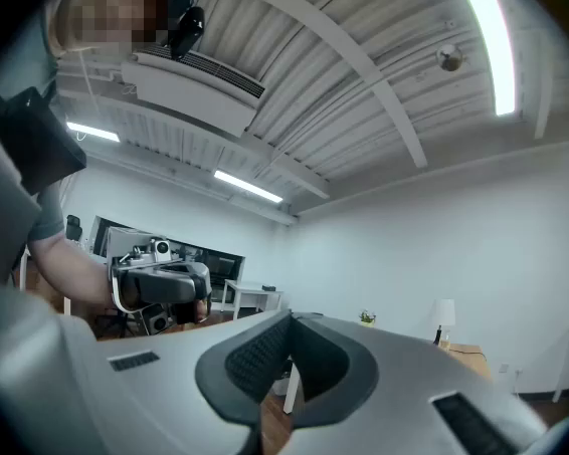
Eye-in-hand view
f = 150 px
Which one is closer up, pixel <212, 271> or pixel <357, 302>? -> pixel <357, 302>
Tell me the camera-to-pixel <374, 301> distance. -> 143 cm
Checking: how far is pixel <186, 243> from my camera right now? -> 274 cm
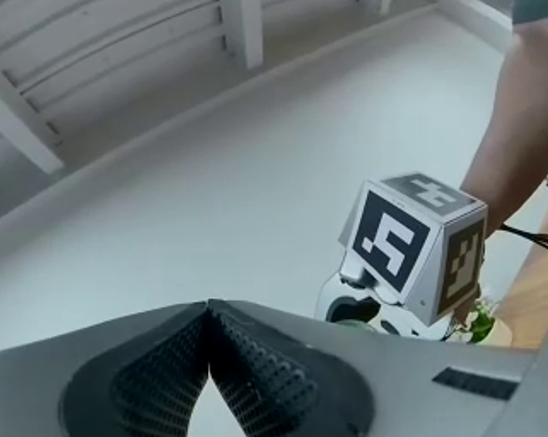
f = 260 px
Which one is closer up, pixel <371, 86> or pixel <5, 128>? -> pixel <5, 128>
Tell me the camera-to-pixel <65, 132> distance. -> 118 cm
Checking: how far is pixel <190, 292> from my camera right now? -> 115 cm
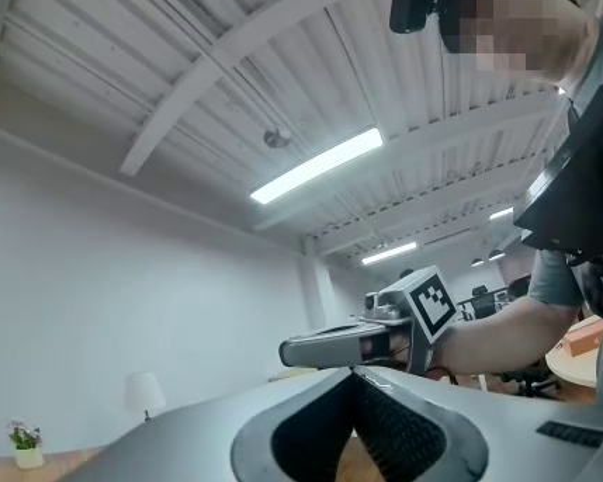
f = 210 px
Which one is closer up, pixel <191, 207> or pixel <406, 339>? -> pixel <406, 339>
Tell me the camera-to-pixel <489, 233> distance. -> 274 cm
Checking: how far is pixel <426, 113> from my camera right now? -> 141 cm
